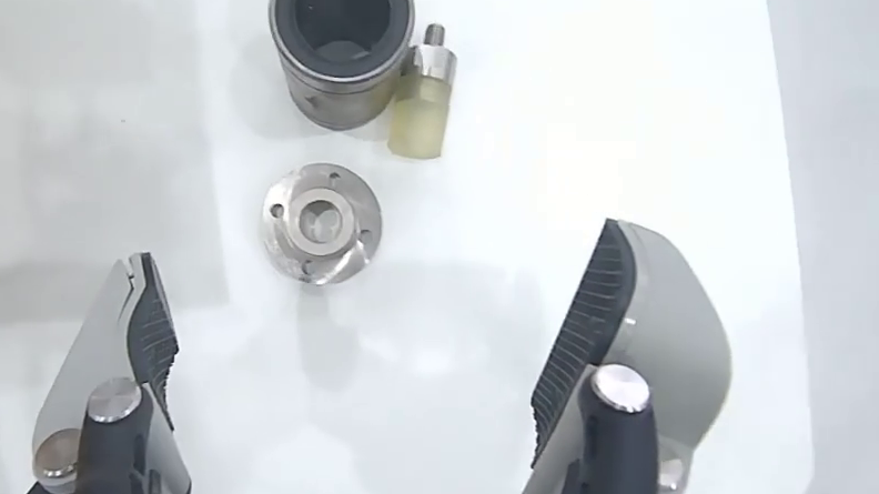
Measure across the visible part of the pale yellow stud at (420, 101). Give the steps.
Physical size ~ 6.6 cm
Edges: (410, 158), (434, 23)
Size in the image = sqrt((434 - 410)**2 + (158 - 23)**2) = 137 px
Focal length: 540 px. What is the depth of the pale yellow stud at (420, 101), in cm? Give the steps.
Depth = focal length * physical size / size in the image = 540 * 6.6 / 137 = 26.0 cm
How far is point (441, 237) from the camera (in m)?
0.261
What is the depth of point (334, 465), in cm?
25.5
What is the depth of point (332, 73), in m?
0.192
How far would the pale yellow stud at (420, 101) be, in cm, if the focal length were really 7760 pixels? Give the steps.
Depth = focal length * physical size / size in the image = 7760 * 6.6 / 137 = 373.8 cm
